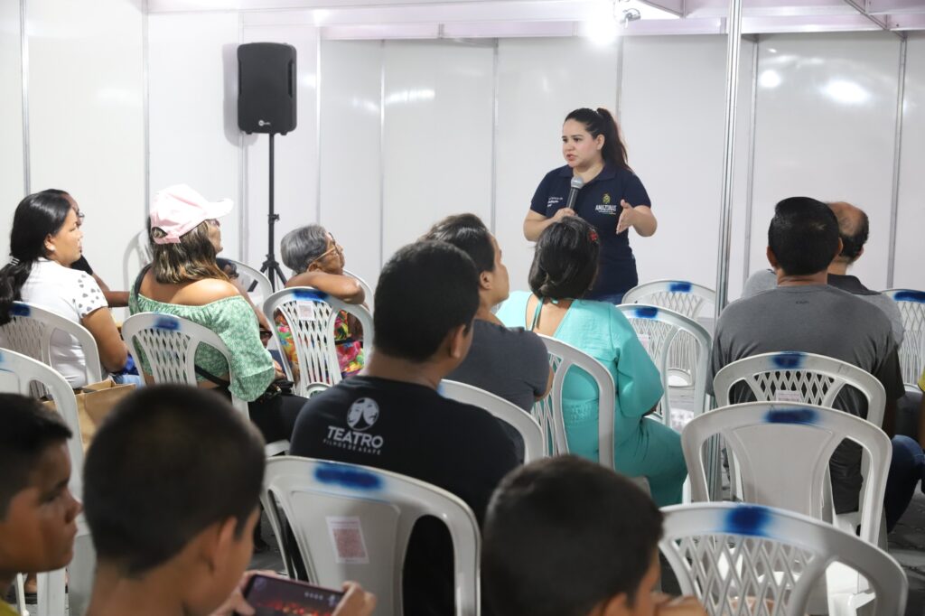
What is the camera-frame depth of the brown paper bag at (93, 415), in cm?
261.5
